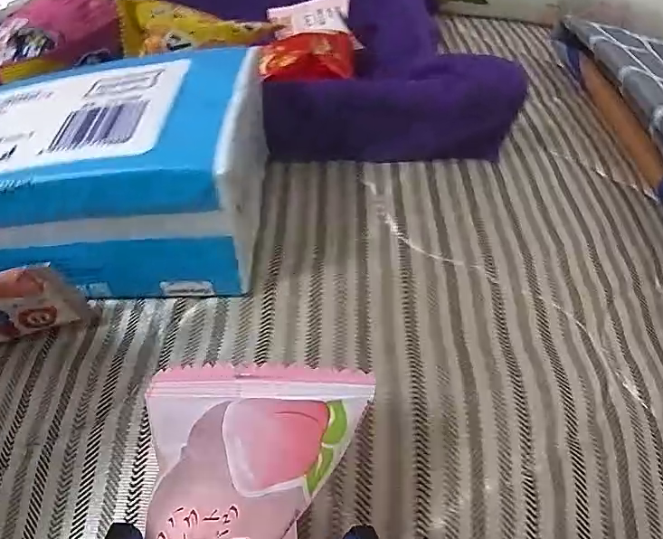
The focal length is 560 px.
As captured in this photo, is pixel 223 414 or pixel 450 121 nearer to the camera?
pixel 223 414

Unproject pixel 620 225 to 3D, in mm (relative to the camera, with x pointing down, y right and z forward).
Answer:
(-26, 128, 225)

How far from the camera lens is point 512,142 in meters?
0.269

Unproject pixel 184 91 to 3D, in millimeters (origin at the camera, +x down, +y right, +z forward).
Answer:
(-62, -47, 179)

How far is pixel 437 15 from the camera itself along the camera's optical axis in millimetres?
406

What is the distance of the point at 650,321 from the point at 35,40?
33.5 centimetres

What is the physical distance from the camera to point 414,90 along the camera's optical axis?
22.6cm

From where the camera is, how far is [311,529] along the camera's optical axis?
0.435 feet

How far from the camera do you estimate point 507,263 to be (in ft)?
0.670

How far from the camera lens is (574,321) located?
0.609 ft

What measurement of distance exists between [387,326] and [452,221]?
64 mm

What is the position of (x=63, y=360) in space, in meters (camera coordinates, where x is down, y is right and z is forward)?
(0.029, -0.091, 0.173)

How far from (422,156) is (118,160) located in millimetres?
140

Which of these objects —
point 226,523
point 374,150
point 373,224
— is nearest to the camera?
point 226,523

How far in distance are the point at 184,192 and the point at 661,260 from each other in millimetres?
192

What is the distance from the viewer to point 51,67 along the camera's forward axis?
0.283m

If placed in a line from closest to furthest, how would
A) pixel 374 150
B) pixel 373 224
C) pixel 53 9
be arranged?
pixel 373 224 < pixel 374 150 < pixel 53 9

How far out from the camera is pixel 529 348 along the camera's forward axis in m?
0.176

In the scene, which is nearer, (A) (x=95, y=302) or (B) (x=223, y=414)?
(B) (x=223, y=414)

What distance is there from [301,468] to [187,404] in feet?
0.099

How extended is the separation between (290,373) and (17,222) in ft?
0.365

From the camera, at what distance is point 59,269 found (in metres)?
0.178
